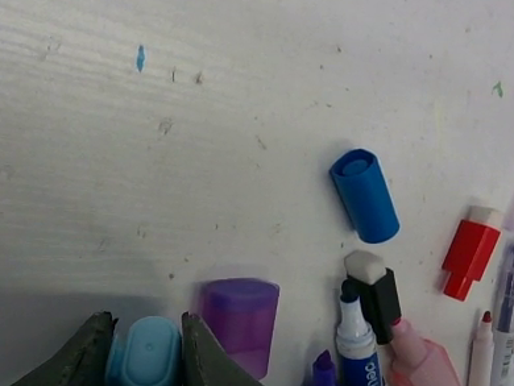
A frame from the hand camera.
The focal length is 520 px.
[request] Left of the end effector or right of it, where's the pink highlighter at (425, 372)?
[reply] Right.
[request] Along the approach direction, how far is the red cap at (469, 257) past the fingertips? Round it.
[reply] 6 cm.
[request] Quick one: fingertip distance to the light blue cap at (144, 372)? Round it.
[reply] 3 cm.
